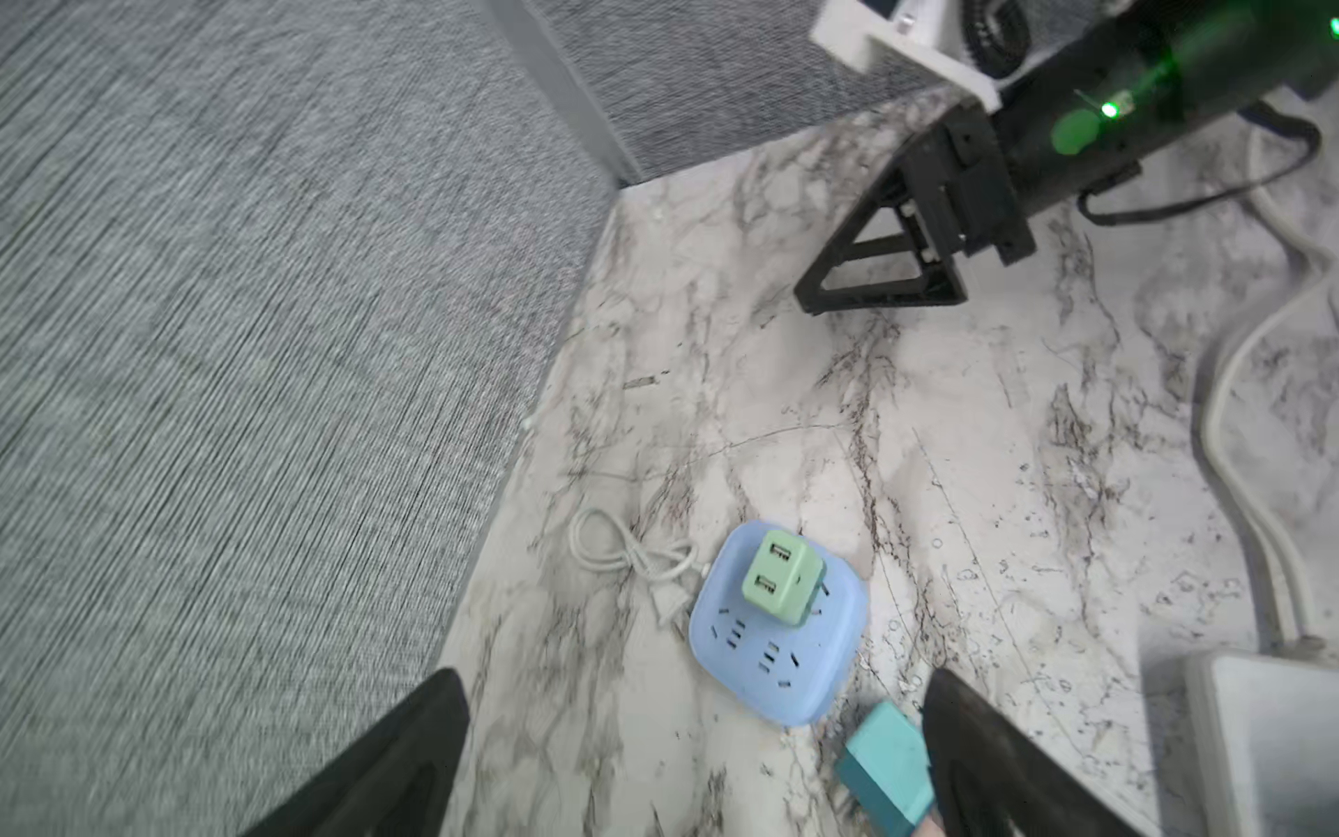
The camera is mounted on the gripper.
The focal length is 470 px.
I need the 3D location of the green plug in the camera's coordinate frame (x right, y down, z forward). What is it in millimeters?

[49, 78, 248]

